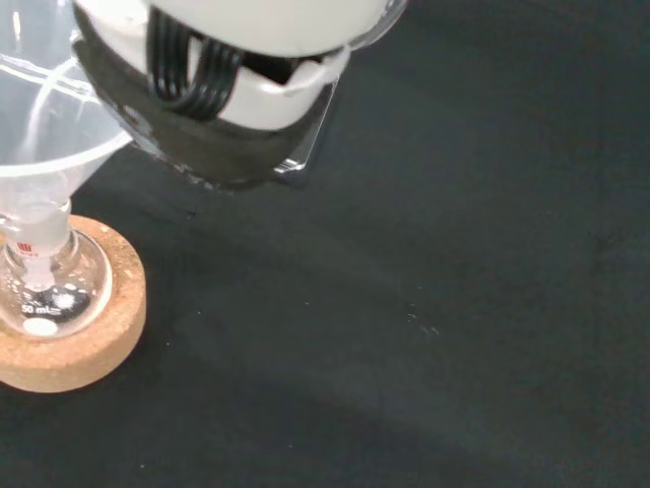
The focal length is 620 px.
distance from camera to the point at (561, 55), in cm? The camera sees the point at (561, 55) at a depth of 52cm.
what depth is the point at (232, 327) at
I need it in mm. The estimated depth of the point at (232, 327) from the camera is 322mm.
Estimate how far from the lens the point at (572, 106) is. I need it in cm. The point at (572, 106) lies at roughly 48cm from the camera.
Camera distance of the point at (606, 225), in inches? The point at (606, 225) sits 17in from the camera.
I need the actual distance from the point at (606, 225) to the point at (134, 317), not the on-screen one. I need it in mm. The real-world distance between the point at (606, 225) and the point at (134, 317) is approximately 314mm.
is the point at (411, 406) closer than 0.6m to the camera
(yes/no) yes
